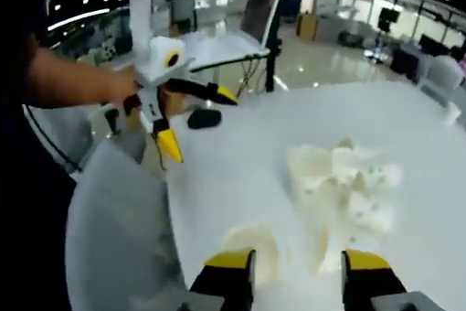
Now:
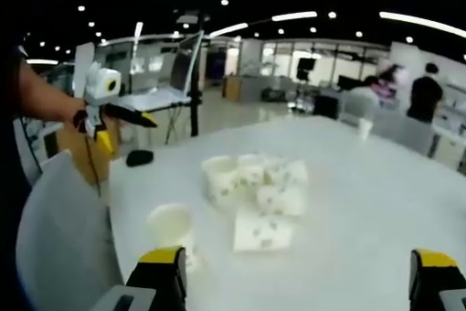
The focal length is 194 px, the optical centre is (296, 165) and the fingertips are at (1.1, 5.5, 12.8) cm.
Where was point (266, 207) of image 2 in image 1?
[356, 221]
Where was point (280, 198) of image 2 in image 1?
[372, 216]
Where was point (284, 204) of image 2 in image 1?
[376, 222]
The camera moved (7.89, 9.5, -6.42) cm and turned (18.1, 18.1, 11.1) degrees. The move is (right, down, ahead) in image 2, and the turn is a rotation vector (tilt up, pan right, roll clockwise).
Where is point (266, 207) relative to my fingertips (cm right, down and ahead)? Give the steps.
In image 1: (356, 221)
Lens distortion: small
With the camera's turn undone = (356, 221) rotated by (-18.1, -18.1, -11.1) degrees = (313, 282)
Shift in y = 282 - 207 = 75 px
Pixels from centre = 282 - 165 = 117 px
Depth = (focal length × move down - pixels from centre × move ahead) / shift = (194 × 9.5 - 117 × (-6.42)) / 75 = (1843 - (-751.14)) / 75 = 2594.14 / 75 = 34.6 cm
Right of the camera ≈ -5.6 cm
Down from the camera ≈ 7.5 cm
From the fingertips = (right, down, depth) - fingertips = (-5.6, 7.5, 34.6) - (1.1, 5.5, 12.8) = (-6.7, 2.0, 21.8) cm
Is that point where the fingertips would close? no
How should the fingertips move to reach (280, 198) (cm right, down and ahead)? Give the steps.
In image 1: (372, 216)
Lens distortion: small
With the camera's turn undone = (372, 216) rotated by (-18.1, -18.1, -11.1) degrees = (327, 271)
Shift in y = 271 - 198 = 73 px
Pixels from centre = 271 - 165 = 106 px
Depth = (focal length × move down - pixels from centre × move ahead) / shift = (194 × 9.5 - 106 × (-6.42)) / 73 = (1843 - (-680.52)) / 73 = 2523.52 / 73 = 34.6 cm
Right of the camera ≈ -3.0 cm
Down from the camera ≈ 5.8 cm
From the fingertips = (right, down, depth) - fingertips = (-3.0, 5.8, 34.6) - (1.1, 5.5, 12.8) = (-4.1, 0.3, 21.8) cm
Is that point where the fingertips would close? no
